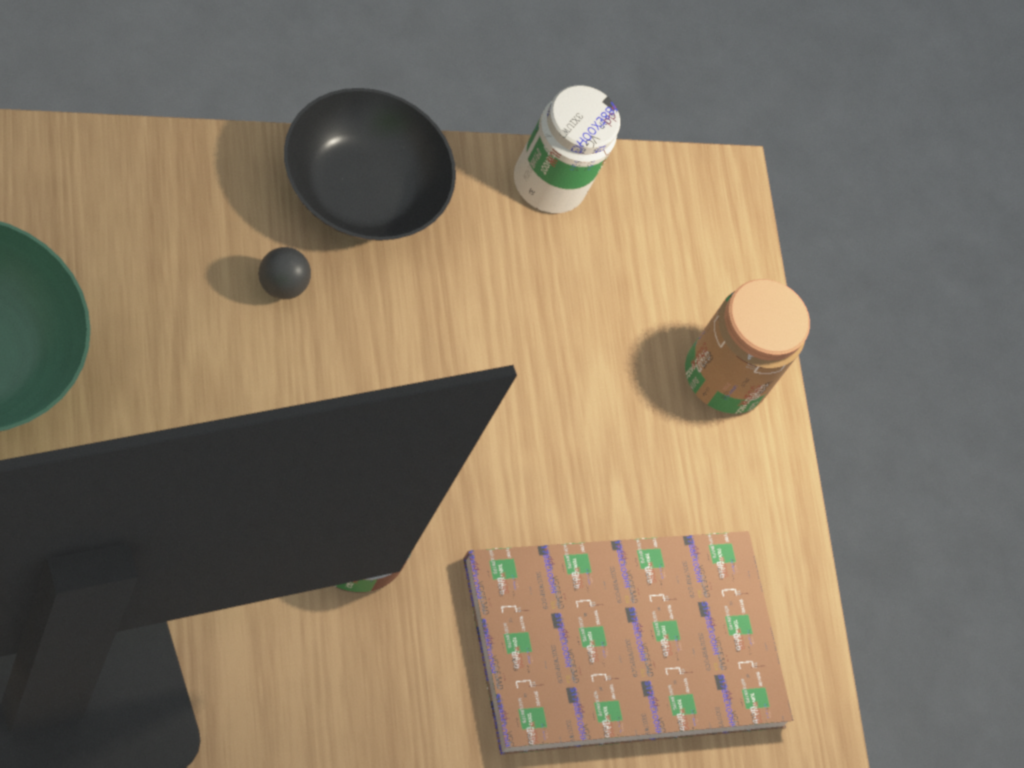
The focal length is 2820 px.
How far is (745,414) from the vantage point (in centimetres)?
236.3

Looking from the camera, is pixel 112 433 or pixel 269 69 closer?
pixel 112 433

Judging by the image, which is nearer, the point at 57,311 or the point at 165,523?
the point at 165,523

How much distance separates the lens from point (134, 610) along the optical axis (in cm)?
198.3

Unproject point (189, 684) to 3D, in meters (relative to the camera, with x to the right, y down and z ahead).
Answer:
(-0.243, 0.226, 2.123)

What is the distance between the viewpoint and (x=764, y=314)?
7.477 feet

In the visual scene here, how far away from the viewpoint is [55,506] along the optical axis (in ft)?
5.79

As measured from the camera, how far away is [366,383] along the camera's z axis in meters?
2.28

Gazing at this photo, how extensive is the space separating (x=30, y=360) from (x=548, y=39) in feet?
4.42

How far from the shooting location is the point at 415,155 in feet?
7.78

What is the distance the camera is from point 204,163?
2332 mm

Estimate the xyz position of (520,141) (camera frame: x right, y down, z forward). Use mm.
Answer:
(7, -209, 2427)

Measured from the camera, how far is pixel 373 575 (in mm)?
2081

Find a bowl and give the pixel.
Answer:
[369, 164]

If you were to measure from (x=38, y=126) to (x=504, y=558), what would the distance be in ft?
1.72

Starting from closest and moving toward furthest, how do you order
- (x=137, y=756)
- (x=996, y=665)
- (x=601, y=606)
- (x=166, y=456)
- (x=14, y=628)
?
(x=166, y=456)
(x=14, y=628)
(x=137, y=756)
(x=601, y=606)
(x=996, y=665)

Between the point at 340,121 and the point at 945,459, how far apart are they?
1.18 m

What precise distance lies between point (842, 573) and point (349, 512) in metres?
1.34
